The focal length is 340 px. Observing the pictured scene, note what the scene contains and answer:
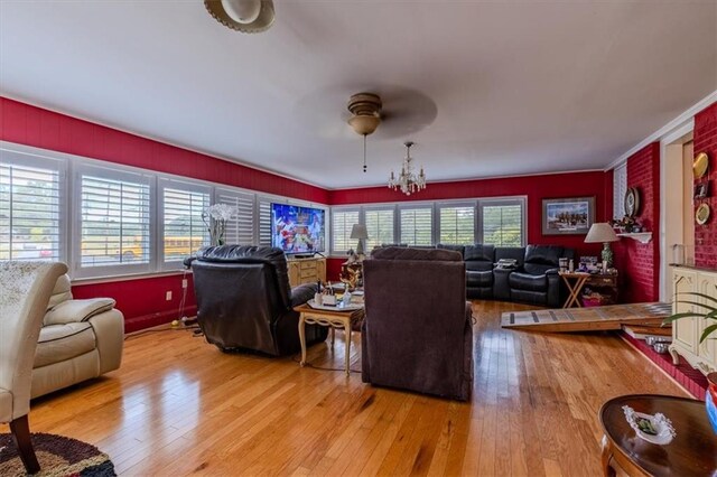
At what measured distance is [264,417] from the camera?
7.25 ft

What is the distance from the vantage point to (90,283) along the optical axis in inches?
146

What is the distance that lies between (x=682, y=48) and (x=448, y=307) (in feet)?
7.83

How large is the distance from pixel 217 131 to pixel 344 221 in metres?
4.69

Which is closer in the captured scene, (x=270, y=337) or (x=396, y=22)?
(x=396, y=22)

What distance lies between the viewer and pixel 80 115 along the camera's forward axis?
11.8ft

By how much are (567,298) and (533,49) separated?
15.2 ft

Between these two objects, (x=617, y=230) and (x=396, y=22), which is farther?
(x=617, y=230)

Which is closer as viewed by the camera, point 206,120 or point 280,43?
point 280,43

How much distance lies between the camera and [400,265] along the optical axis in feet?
7.91

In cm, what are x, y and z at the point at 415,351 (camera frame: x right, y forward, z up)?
(42, 247, -83)

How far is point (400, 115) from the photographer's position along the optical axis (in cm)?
355

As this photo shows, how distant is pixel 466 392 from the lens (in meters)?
2.39

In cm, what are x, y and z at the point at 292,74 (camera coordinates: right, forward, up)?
(-52, 266, 130)

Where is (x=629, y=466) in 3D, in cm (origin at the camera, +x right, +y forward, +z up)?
(87, 109, -74)

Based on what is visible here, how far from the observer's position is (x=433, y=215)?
7551 mm

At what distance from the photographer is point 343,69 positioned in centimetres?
260

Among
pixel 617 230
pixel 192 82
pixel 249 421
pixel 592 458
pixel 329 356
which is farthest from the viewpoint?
pixel 617 230

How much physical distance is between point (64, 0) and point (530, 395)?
12.8 ft

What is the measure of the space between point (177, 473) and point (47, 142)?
3.54 metres

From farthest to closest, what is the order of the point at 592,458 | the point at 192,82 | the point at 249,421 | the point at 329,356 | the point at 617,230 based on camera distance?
the point at 617,230 → the point at 329,356 → the point at 192,82 → the point at 249,421 → the point at 592,458

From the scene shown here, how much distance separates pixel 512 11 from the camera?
6.29 ft

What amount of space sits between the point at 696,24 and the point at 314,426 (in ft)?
11.1
